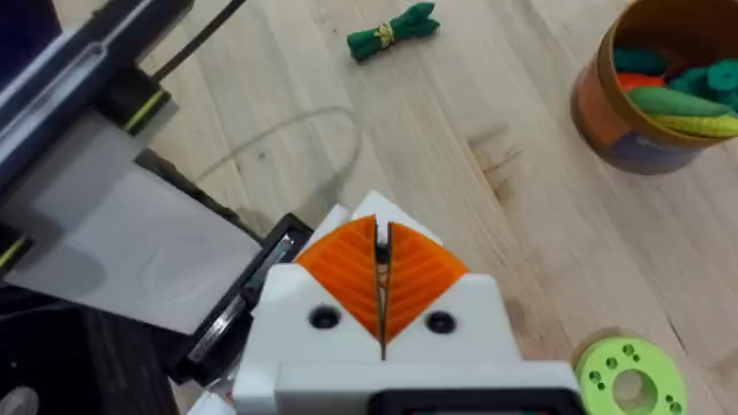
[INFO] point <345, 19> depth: 47.2 centimetres.
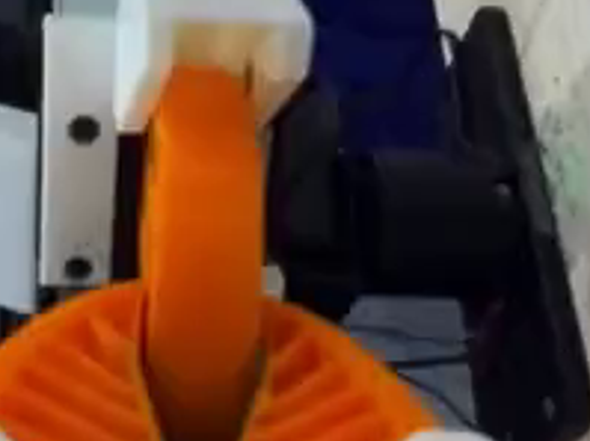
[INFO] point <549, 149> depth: 45.2 centimetres.
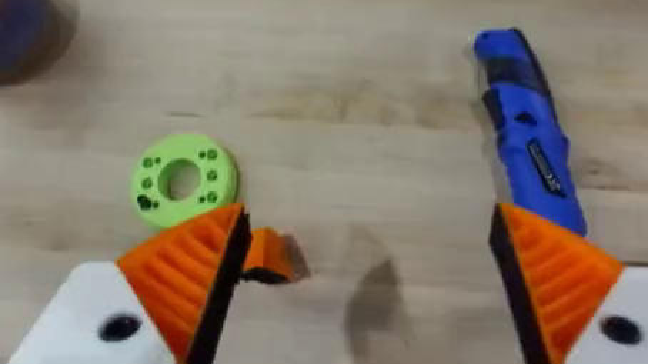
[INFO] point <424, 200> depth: 43.5 centimetres.
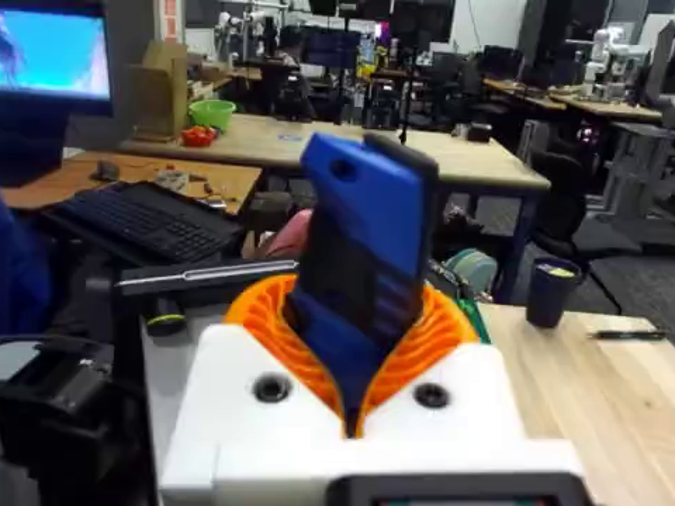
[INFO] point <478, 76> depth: 474.2 centimetres.
